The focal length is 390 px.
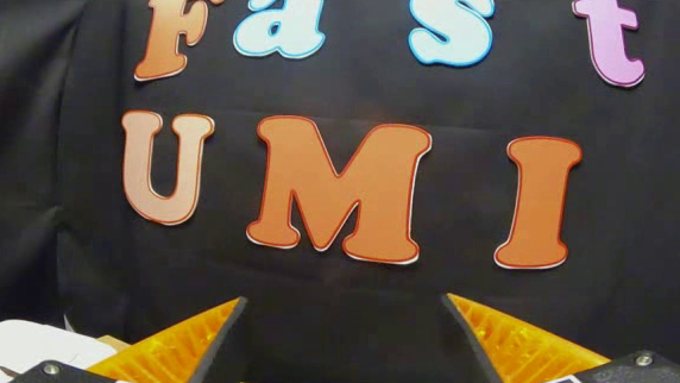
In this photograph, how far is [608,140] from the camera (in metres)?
0.66

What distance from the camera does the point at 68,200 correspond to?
92.5cm

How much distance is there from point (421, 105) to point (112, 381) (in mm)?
741

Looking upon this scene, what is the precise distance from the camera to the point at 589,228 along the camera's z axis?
0.67 metres

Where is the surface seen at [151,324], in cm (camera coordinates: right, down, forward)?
(-50.3, 42.9, 89.8)

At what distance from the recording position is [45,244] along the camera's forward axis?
928 millimetres

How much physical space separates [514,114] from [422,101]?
0.629 ft

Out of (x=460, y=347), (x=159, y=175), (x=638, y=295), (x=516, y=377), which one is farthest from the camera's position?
(x=159, y=175)

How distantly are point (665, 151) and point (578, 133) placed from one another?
246 millimetres

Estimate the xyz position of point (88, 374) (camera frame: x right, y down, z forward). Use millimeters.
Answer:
(-63, 57, 72)

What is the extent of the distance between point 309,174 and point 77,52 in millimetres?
845

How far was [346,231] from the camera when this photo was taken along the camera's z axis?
0.77m

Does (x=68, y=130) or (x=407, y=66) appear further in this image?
(x=68, y=130)

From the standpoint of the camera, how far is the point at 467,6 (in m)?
0.72

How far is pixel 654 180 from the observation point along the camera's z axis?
0.63 m

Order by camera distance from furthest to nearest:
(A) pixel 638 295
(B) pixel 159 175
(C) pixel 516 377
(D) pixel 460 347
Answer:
(B) pixel 159 175 → (A) pixel 638 295 → (D) pixel 460 347 → (C) pixel 516 377

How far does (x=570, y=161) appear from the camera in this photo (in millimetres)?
674

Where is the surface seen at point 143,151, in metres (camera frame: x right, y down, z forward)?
(-0.501, -0.098, 0.878)

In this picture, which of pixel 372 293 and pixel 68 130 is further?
pixel 68 130

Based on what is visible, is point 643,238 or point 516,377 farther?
point 643,238

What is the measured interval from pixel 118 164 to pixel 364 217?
2.212ft

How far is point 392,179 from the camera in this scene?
743 mm

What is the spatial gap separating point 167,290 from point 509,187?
0.84 meters
